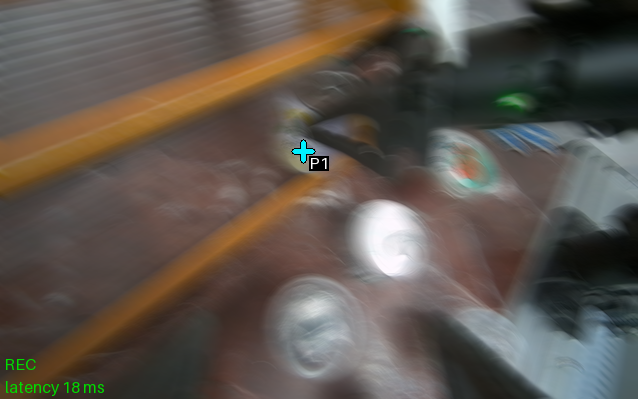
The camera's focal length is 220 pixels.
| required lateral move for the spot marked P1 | left |
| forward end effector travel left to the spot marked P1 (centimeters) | 14.9 |
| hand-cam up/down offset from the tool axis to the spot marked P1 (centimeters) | 2.9 up |
